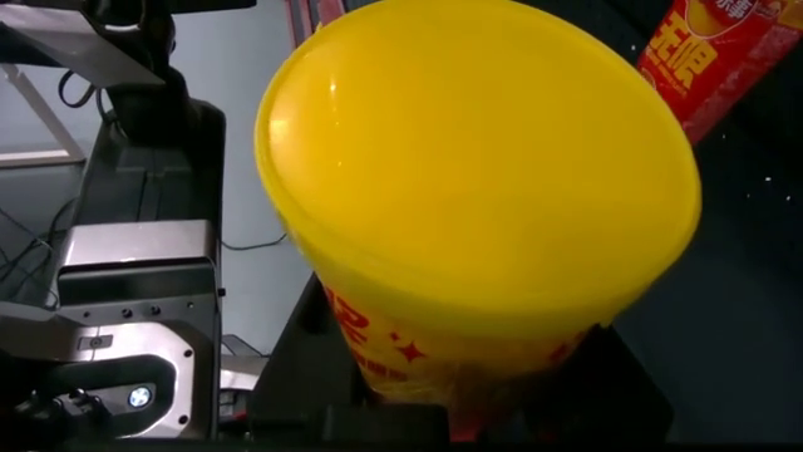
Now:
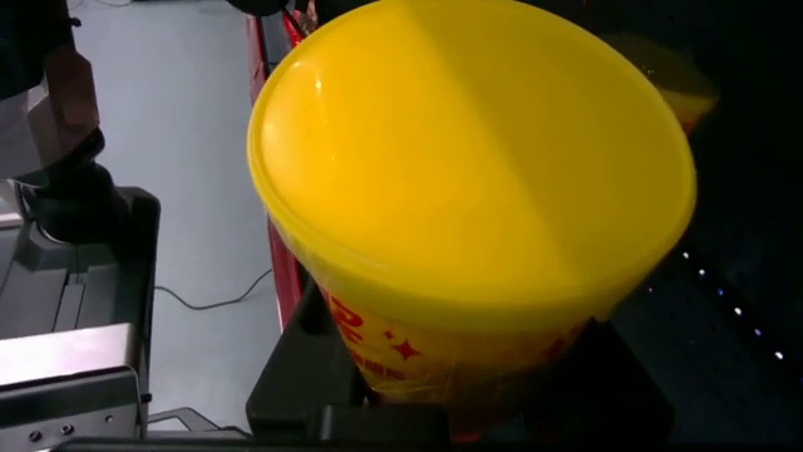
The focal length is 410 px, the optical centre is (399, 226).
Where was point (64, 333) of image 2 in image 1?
[147, 223]
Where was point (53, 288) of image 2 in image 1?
[134, 184]
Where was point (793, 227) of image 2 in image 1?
out of view
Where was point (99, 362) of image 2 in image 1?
[181, 252]
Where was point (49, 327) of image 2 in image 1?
[134, 216]
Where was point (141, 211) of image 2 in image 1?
[209, 123]
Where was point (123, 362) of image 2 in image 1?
[203, 253]
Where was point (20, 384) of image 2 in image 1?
[112, 265]
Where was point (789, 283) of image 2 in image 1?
out of view
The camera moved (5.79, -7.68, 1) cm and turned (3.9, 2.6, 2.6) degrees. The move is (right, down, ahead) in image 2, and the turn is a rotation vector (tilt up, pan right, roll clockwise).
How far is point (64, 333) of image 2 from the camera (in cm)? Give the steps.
Same point in image 1: (147, 223)
Lens distortion: small
Corrected for the turn = (147, 223) rotated by (-3.9, -2.6, -2.6) degrees = (121, 264)
Disparity in y = 264 − 333 = -69 px
Pixels from centre = 264 − 226 = 38 px
Depth = (focal length × move down − pixels from centre × move ahead) ÷ disparity = (410 × (-7.68) − 38 × 1) ÷ (-69) = (-3148.8 − 38) ÷ (-69) = -3186.8 ÷ (-69) = 46.2 cm
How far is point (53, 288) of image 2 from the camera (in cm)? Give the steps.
Same point in image 1: (134, 184)
Lens distortion: small
Corrected for the turn = (134, 184) rotated by (-3.9, -2.6, -2.6) degrees = (107, 224)
Disparity in y = 224 − 288 = -64 px
Pixels from centre = 224 − 226 = -2 px
Depth = (focal length × move down − pixels from centre × move ahead) ÷ disparity = (410 × (-7.68) − (-2) × 1) ÷ (-64) = (-3148.8 − (-2)) ÷ (-64) = -3146.8 ÷ (-64) = 49.2 cm
